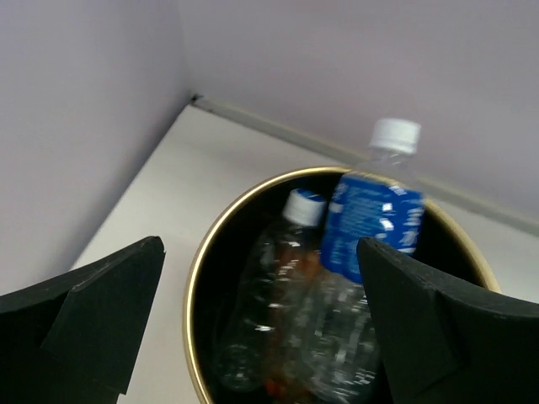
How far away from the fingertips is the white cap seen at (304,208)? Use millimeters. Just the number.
139
